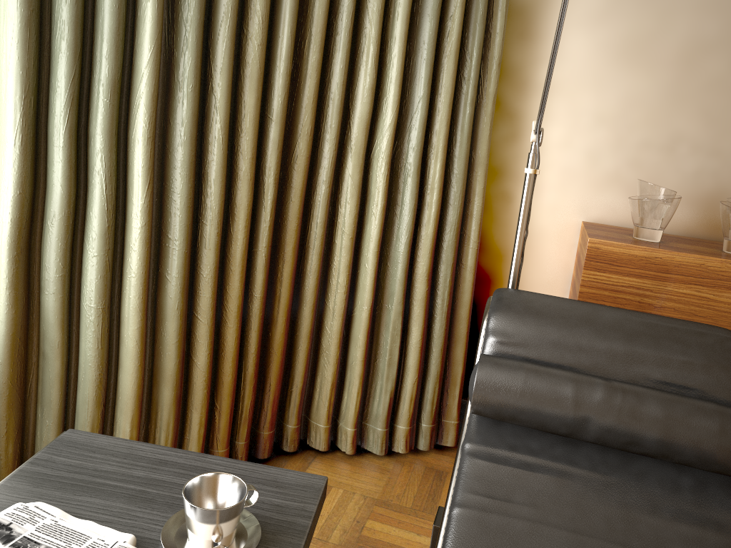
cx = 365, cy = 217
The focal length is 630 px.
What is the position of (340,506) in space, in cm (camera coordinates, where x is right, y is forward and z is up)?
(-8, 193, -89)

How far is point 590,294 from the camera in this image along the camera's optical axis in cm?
197

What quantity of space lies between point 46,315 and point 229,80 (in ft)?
2.58

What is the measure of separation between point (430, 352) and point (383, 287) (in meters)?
0.31

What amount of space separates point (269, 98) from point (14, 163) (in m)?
0.69

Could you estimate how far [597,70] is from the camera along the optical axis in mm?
2292

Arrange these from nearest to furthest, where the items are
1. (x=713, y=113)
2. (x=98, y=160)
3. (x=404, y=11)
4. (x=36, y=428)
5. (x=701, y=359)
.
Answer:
(x=701, y=359) < (x=98, y=160) < (x=36, y=428) < (x=404, y=11) < (x=713, y=113)

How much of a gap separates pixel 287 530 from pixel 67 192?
3.35ft

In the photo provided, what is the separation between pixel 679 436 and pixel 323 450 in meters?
1.30

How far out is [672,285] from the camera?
1896mm

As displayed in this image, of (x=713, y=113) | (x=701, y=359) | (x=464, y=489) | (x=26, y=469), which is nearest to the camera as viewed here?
(x=26, y=469)

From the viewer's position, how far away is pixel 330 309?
2.12m

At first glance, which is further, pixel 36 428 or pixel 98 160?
pixel 36 428

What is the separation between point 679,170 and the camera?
226 cm

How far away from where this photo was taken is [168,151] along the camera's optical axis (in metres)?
1.71

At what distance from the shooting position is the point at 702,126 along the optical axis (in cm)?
222

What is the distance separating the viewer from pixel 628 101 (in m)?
2.27

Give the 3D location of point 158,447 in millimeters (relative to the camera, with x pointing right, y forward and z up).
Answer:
(-393, 1199, -437)

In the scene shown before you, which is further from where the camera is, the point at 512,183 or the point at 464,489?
the point at 512,183

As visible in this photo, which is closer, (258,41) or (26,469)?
(26,469)

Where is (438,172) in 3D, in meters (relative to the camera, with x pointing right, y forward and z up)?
(0.25, 2.13, 0.15)

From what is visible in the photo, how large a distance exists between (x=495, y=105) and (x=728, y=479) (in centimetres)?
134

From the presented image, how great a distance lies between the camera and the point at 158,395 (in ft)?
5.91
